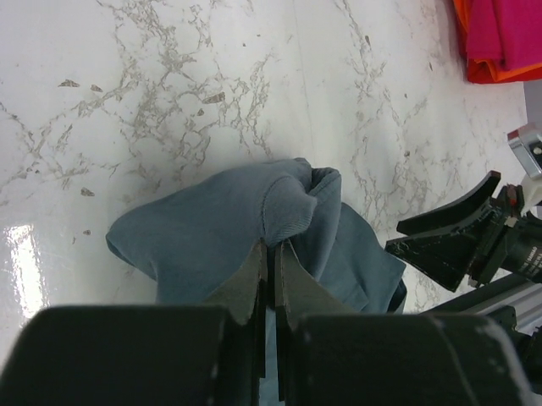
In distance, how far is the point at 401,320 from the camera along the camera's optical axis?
0.108 feet

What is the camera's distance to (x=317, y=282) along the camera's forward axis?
0.092 meters

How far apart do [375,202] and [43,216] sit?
0.361 m

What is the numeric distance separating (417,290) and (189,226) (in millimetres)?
365

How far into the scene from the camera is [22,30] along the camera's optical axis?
26.0 cm

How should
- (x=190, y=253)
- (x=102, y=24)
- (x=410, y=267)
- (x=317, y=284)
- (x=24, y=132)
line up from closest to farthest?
(x=317, y=284)
(x=190, y=253)
(x=24, y=132)
(x=102, y=24)
(x=410, y=267)

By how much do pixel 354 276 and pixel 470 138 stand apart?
33.6cm

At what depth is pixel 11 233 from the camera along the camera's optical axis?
25.2cm

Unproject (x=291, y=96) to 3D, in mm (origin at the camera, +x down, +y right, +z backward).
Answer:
(-124, 18, -378)

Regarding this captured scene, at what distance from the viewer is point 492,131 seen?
0.576 meters

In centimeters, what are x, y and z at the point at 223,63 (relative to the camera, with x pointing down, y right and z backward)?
(-14.5, -5.4, -34.0)

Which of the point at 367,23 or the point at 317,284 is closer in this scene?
the point at 317,284

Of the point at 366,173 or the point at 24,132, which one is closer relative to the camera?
the point at 24,132

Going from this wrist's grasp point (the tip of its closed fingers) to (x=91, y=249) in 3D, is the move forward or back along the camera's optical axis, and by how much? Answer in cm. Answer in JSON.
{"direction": "forward", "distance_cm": 12.8}

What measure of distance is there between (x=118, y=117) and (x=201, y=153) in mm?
80

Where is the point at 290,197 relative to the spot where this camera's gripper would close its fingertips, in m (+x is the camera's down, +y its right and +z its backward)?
(-0.022, 0.008, -0.010)

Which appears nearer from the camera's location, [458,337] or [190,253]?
[458,337]

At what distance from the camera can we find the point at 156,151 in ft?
1.003

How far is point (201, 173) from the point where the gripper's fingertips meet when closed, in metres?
0.196

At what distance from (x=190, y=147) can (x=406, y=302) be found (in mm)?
353

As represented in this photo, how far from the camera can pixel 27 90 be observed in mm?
260

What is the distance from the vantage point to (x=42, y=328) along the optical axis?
0.033 m

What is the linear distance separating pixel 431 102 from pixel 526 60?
14.1 centimetres

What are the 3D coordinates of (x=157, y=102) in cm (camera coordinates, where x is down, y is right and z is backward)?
(-9.5, -11.1, -30.7)

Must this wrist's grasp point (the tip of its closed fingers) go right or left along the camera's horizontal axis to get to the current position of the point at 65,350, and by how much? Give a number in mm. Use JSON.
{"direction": "left", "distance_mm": 18}

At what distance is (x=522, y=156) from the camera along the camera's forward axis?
282 millimetres

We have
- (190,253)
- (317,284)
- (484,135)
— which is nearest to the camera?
(317,284)
